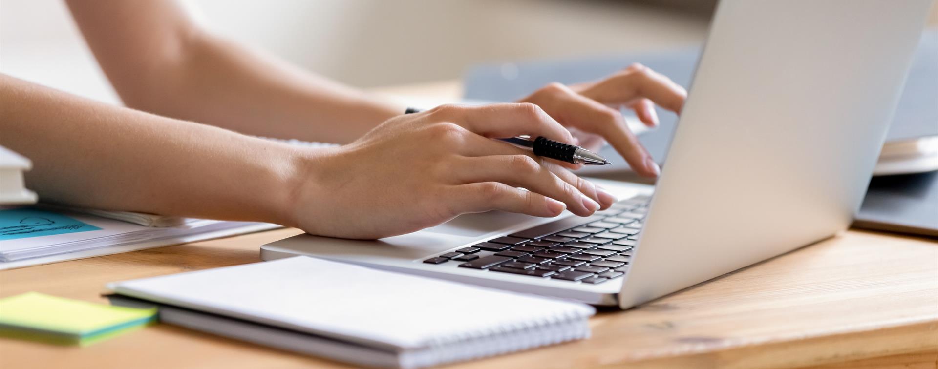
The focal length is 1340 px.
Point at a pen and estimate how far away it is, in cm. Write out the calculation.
Position in the image: (551, 149)
Opposite edges: (404, 112), (610, 164)
Size in the image = √((610 - 404)² + (164 - 112)²) = 212 px
Physical size ≈ 10.5 cm
Depth = focal length · physical size / size in the image = 1340 · 10.5 / 212 = 66.4 cm
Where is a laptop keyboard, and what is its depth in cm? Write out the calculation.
Position in the image: (562, 247)
Opposite edges: (425, 262), (641, 230)
Size in the image = √((641 - 425)² + (262 - 230)²) = 218 px
Physical size ≈ 10.3 cm
Depth = focal length · physical size / size in the image = 1340 · 10.3 / 218 = 63.3 cm
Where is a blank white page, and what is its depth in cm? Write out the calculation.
Position in the image: (352, 301)
Opposite edges: (113, 283), (593, 313)
Size in the image = √((593 - 113)² + (313 - 283)²) = 481 px
Physical size ≈ 19.3 cm
Depth = focal length · physical size / size in the image = 1340 · 19.3 / 481 = 53.8 cm
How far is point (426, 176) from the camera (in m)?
0.647
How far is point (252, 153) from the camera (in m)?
0.682
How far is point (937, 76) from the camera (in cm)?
90.5
